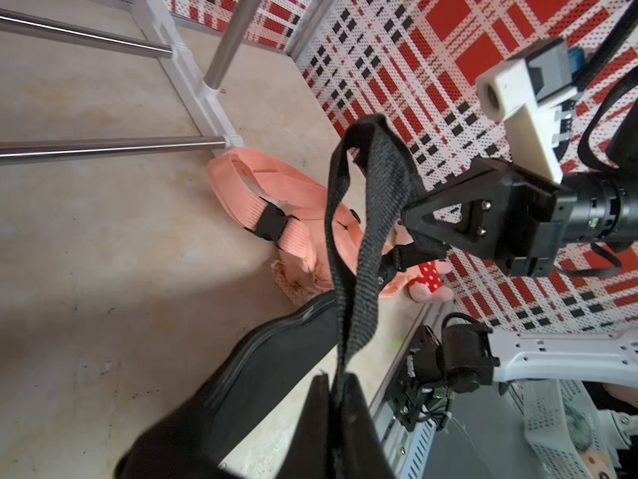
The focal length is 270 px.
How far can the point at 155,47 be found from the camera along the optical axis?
0.411 m

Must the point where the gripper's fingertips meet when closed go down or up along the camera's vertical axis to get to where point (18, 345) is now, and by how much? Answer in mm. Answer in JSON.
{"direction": "down", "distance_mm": 29}

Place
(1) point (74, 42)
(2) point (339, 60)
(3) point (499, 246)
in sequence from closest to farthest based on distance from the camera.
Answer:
1. (3) point (499, 246)
2. (1) point (74, 42)
3. (2) point (339, 60)

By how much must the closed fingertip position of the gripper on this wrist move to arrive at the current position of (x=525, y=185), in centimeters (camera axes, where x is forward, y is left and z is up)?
(9.8, -15.0, 8.8)

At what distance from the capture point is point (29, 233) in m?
0.260

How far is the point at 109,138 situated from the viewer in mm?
343

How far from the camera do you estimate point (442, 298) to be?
1.876 feet

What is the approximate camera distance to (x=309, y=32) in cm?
73.7

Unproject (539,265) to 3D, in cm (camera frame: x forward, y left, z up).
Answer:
(19.4, -16.6, -1.8)

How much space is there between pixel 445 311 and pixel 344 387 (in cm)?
68.9

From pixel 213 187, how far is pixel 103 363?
18.7 cm

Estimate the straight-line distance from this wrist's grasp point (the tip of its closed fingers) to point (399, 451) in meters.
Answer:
0.413

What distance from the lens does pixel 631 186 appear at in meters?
0.190

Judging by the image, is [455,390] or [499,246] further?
[455,390]

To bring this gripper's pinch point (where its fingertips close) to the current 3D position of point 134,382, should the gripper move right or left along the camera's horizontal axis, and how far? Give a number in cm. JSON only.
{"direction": "left", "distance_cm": 17.6}

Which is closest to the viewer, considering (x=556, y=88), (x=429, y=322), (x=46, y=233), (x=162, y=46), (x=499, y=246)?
(x=556, y=88)

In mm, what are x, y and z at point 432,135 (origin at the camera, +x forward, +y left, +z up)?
(645, -281, 240)

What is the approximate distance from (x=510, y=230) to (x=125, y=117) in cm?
46.2

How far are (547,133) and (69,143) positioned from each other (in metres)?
0.454

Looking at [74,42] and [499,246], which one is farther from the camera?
[74,42]

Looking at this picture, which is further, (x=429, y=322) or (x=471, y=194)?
(x=429, y=322)

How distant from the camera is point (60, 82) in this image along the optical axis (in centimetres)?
33.5

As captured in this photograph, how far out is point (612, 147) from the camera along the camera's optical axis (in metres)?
0.203

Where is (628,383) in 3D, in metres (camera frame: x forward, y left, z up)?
(0.331, -0.405, -0.177)

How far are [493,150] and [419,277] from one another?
0.314 metres

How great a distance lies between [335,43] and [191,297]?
2.346 ft

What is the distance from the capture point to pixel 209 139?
1.281ft
